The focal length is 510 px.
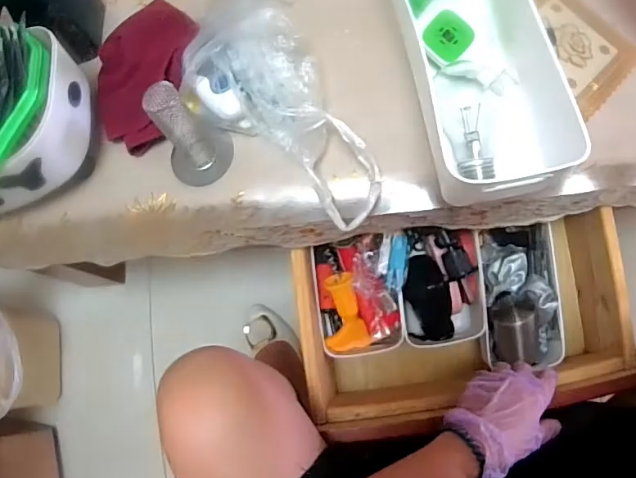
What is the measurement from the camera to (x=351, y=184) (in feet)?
1.25

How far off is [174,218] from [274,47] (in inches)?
6.25

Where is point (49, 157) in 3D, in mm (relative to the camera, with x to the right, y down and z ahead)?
(-208, -57, 343)

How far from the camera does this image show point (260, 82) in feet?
1.17

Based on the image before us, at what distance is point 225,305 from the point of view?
2.909 ft

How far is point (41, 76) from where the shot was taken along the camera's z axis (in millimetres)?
316

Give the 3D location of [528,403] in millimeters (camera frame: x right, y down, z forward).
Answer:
(182, 151, 408)

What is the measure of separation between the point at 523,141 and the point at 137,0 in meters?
0.40

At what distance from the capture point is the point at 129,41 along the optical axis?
0.42 m

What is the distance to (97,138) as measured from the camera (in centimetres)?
40.3

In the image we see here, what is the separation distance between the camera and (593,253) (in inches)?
21.56

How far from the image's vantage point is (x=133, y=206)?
399mm

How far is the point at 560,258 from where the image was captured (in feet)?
2.09

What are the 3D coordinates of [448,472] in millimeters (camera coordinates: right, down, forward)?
(97, 189, 365)

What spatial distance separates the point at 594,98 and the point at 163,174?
36.5cm
